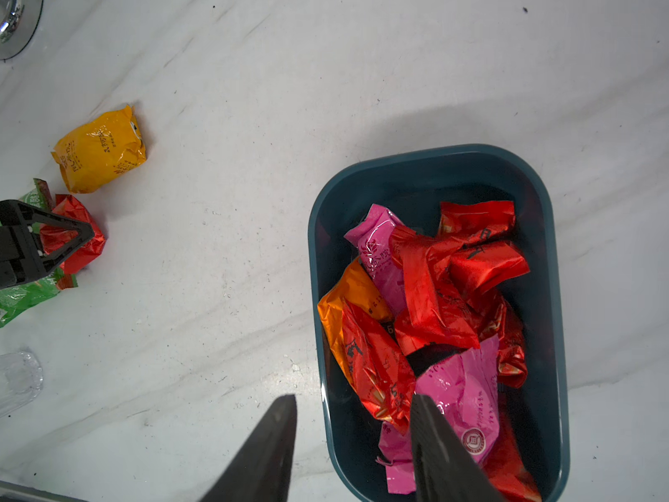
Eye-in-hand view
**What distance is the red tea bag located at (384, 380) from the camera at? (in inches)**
Approximately 7.3 in

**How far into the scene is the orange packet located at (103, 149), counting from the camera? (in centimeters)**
Approximately 29.9 cm

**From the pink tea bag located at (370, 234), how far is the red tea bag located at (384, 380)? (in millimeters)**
Approximately 102 mm

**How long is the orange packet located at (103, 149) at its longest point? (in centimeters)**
Approximately 9.8 cm

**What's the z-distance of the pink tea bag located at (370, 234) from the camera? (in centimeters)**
Approximately 22.8 cm

